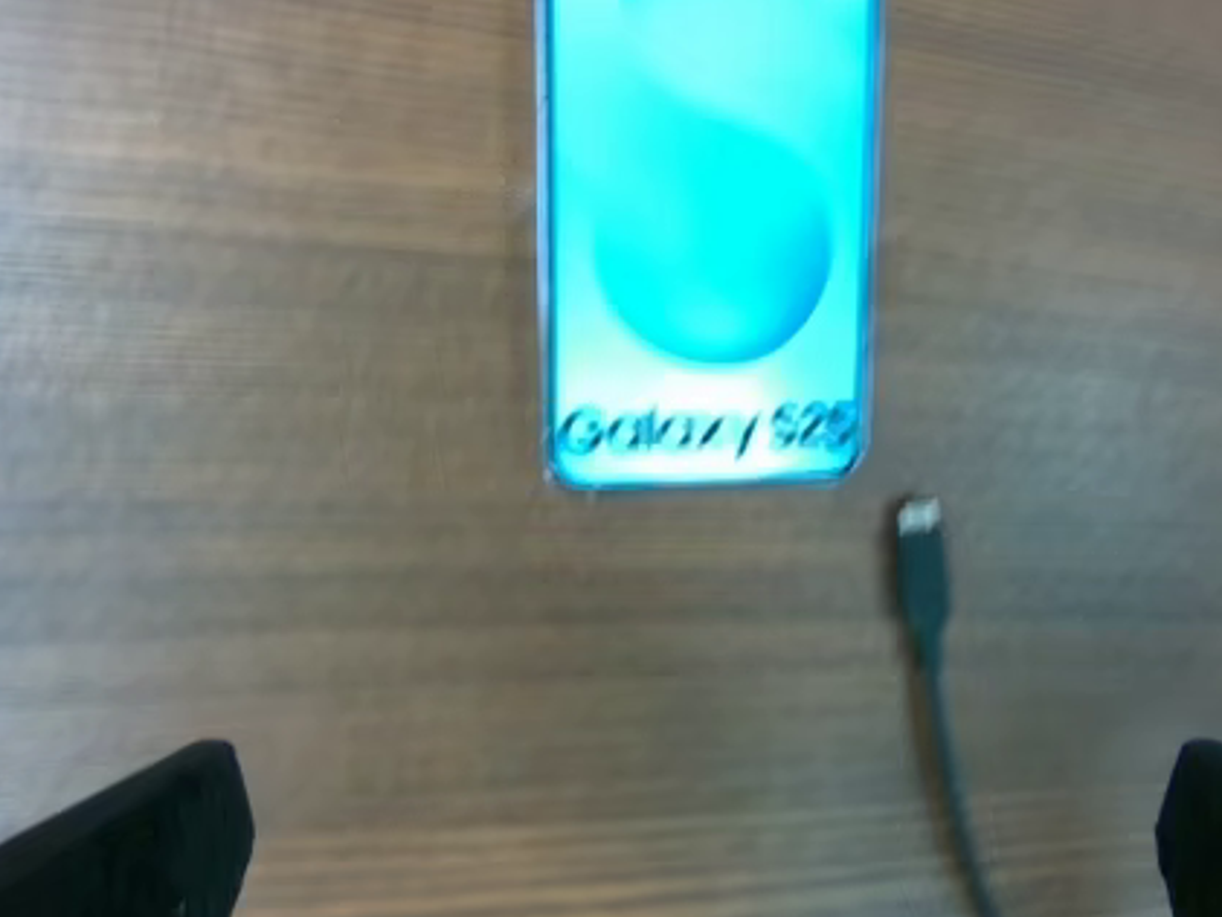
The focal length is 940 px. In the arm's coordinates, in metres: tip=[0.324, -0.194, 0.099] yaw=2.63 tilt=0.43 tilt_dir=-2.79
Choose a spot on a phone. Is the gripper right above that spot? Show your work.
Phone: at (706, 39)
Where the gripper would land: (557, 546)
Gap right in the image ~ 0.029 m
Gap up in the image ~ 0.105 m
Image right, in the arm's axes = (cos(yaw), sin(yaw)) = (cos(2.63), sin(2.63)) = (-0.872, 0.490)
Image up, in the arm's axes = (-sin(yaw), cos(yaw)) = (-0.490, -0.872)
Move = gap right * image right + gap up * image up = 0.029 * (-0.872, 0.490) + 0.105 * (-0.490, -0.872) = (-0.077, -0.077) m
New position = tip + move = (0.324, -0.194) + (-0.077, -0.077) = (0.247, -0.271) m
Distance to move = sqrt((-0.077)**2 + (-0.077)**2) = 0.109 m
Lined up (within 0.02 m)? 0.109 >= 0.02, so no
